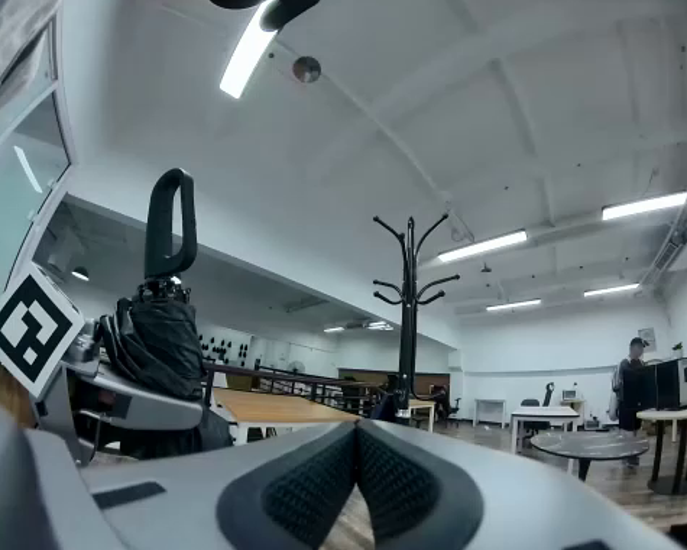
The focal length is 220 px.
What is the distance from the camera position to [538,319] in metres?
4.646

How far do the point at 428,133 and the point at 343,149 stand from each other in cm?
110.5

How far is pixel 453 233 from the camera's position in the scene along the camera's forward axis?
2.980m

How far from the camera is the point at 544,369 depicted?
396.9 cm

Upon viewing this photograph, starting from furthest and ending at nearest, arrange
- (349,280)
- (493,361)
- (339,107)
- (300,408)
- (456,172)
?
(493,361) → (349,280) → (456,172) → (339,107) → (300,408)

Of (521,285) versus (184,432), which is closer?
(184,432)

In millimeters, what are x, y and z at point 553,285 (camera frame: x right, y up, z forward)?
(4955, -78, 3933)

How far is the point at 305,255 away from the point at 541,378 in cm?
632.4

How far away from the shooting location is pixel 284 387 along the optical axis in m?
6.077

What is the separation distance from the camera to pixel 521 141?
6.736 feet

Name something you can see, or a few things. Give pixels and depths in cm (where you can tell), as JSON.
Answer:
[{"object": "person", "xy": [629, 362]}, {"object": "umbrella", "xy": [156, 335], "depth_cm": 15.1}]

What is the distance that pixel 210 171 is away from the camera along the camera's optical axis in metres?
2.624

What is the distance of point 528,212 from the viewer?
2.865 meters

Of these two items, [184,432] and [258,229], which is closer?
[184,432]

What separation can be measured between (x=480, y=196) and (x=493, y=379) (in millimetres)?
4806

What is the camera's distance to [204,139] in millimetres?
2451

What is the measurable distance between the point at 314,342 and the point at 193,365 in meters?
5.587

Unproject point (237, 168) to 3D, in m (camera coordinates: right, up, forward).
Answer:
(-1.489, 1.535, 2.873)
